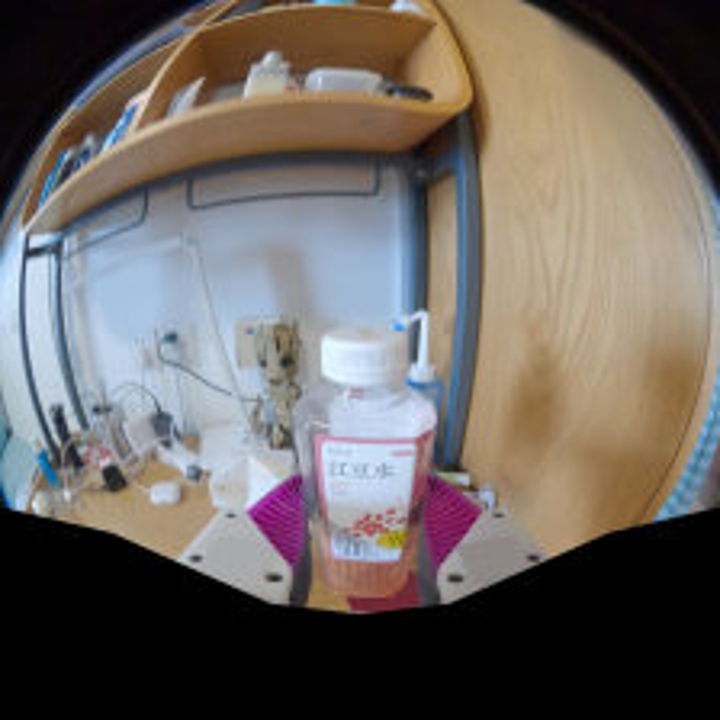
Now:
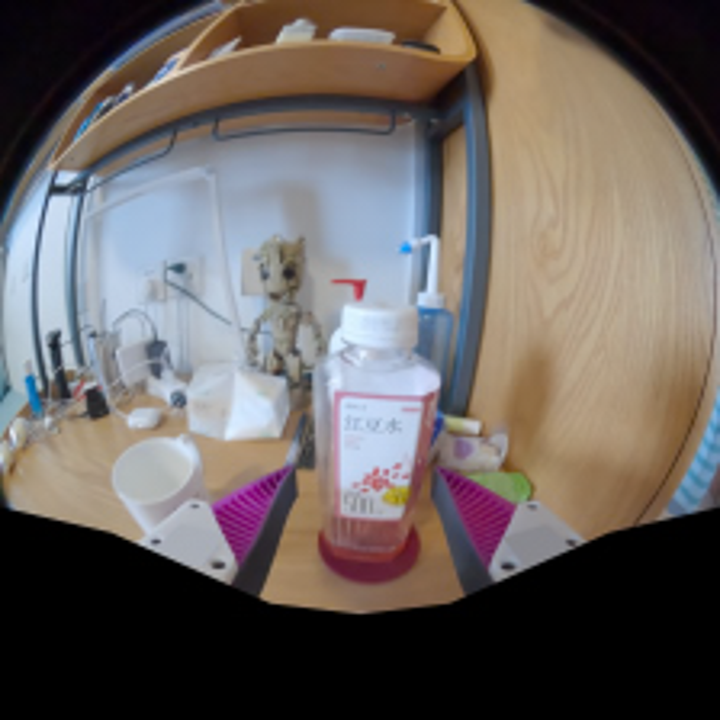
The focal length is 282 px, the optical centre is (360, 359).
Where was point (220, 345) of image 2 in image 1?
[221, 410]
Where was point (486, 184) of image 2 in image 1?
[476, 258]
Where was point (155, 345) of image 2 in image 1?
[161, 419]
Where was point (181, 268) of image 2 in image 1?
[173, 337]
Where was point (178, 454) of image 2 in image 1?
hidden
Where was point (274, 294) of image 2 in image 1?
[274, 380]
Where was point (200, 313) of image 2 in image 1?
[200, 386]
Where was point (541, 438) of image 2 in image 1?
[521, 498]
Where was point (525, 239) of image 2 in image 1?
[513, 324]
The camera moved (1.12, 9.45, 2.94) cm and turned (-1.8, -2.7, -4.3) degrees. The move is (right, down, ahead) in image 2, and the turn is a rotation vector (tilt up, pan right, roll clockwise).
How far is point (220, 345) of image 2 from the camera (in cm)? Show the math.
Same point in image 1: (221, 410)
Lens distortion: too large to triangulate
Estimated depth: about 50.5 cm
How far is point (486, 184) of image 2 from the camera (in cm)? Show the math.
Same point in image 1: (476, 258)
Lens distortion: too large to triangulate
Estimated depth: about 27.5 cm
